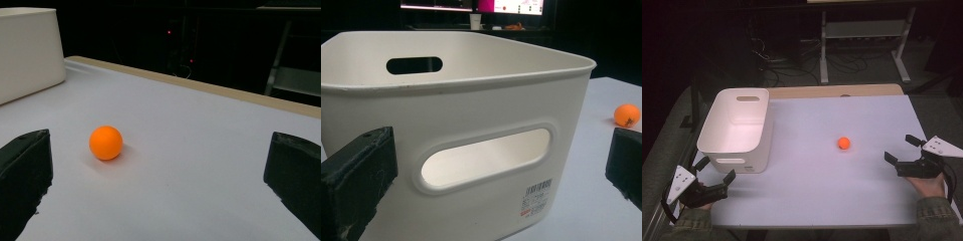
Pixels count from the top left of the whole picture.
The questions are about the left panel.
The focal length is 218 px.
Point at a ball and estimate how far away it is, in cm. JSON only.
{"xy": [105, 144], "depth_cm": 24.4}
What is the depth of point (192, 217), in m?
0.191
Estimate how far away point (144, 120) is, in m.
0.334
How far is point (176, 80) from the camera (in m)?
0.533
